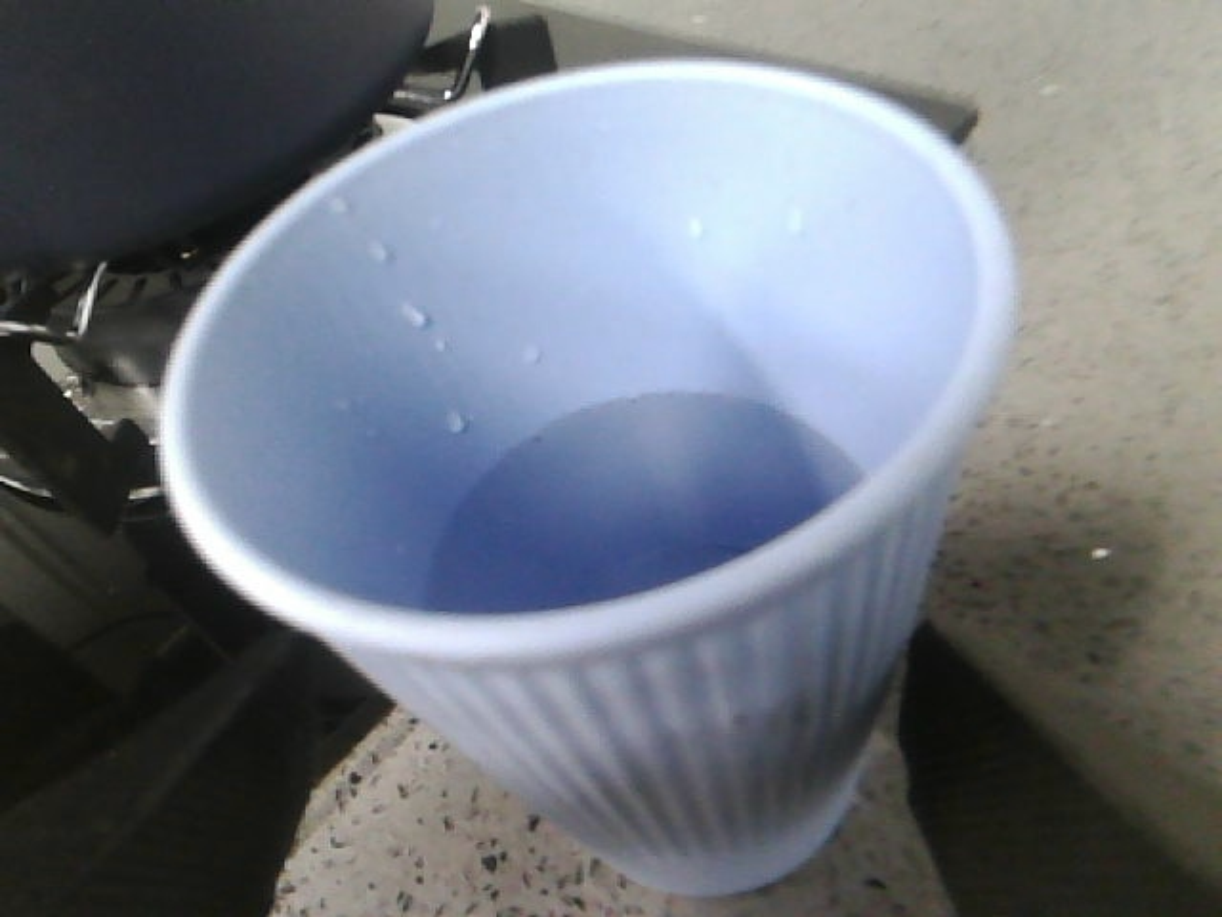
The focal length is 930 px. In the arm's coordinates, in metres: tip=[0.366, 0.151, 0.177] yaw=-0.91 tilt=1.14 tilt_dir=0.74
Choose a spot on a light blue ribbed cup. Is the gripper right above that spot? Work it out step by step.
Light blue ribbed cup: pixel (583, 239)
Where the gripper would land: (683, 860)
Error right in the picture ≈ 0.002 m
Error up in the picture ≈ 0.049 m
Picture right, in the arm's axes = (cos(yaw), sin(yaw)) = (cos(-0.91), sin(-0.91)) = (0.614, -0.790)
Picture up, in the arm's axes = (-sin(yaw), cos(yaw)) = (0.790, 0.614)
Move = error right × picture right + error up × picture up = 0.002 × (0.614, -0.790) + 0.049 × (0.790, 0.614) = (0.040, 0.029) m
New position = tip + move = (0.366, 0.151) + (0.040, 0.029) = (0.406, 0.180) m
Length of the move = √(0.040² + 0.029²) = 0.049 m
Lined up (within 0.02 m)? 0.049 ≥ 0.02, so no
